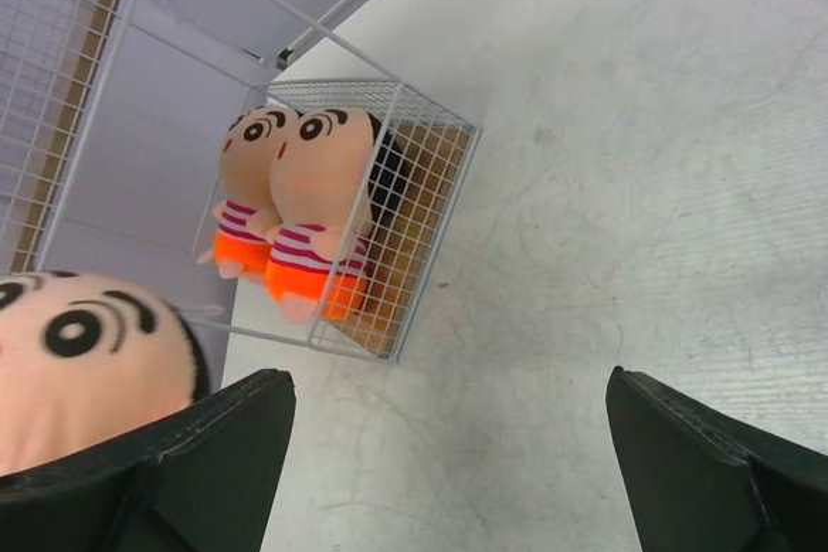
Input: how far the peach-skinned stuffed toy at (241, 251) from gripper fingers
Roughly is fine.
Output: 44cm.
